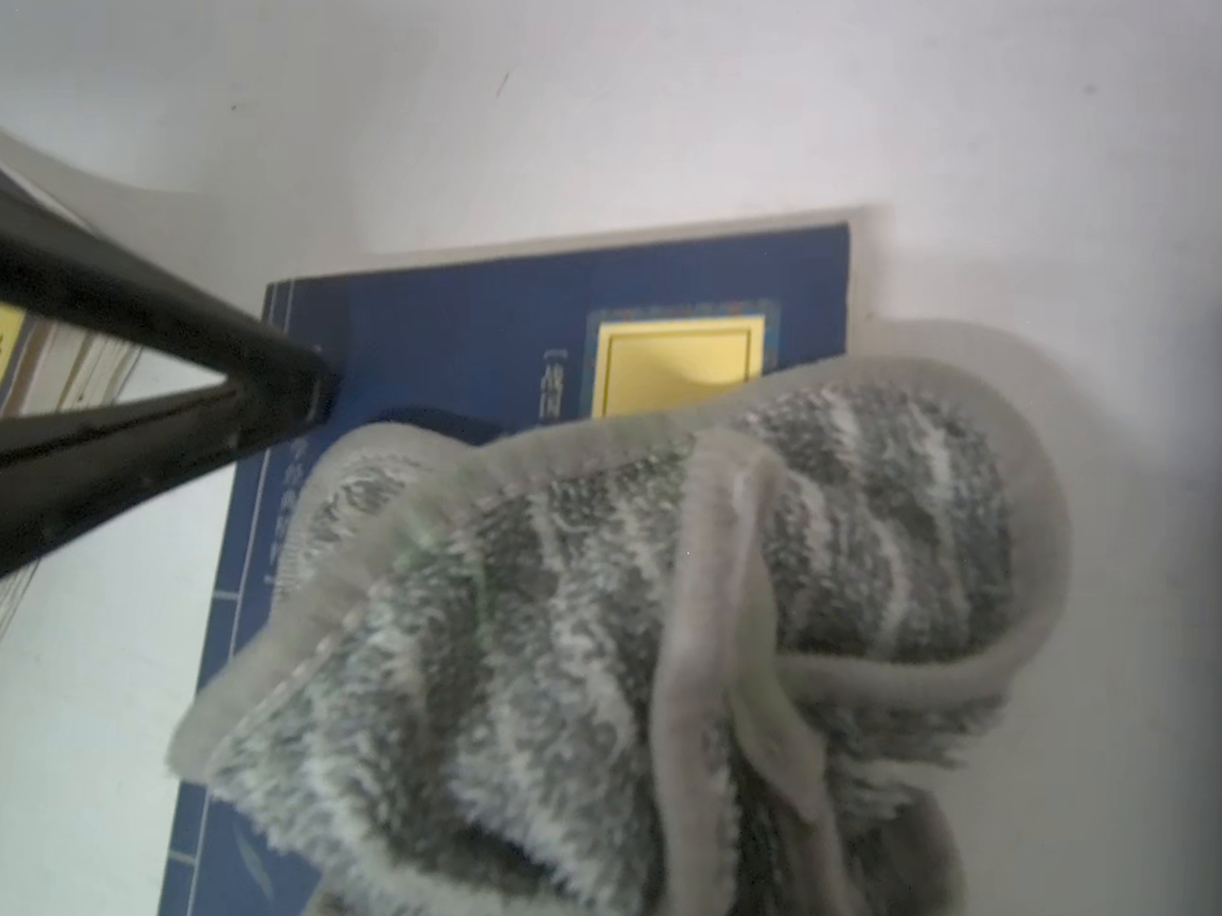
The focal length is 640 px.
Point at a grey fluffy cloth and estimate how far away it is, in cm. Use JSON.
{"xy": [578, 705], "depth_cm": 7.5}
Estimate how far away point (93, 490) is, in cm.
10.6
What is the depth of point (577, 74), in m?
0.129
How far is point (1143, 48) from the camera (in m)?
0.098
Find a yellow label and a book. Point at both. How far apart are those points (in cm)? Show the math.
Yellow label: at (673, 362), depth ~ 11.1 cm
Book: at (503, 343), depth ~ 12.3 cm
Difference in the image plane ~ 3.3 cm
Depth difference = 12.3 - 11.1 = 1.2 cm
Total distance = sqrt(difference in the image plane**2 + depth difference**2) = sqrt(3.3**2 + 1.2**2) = 3.5 cm
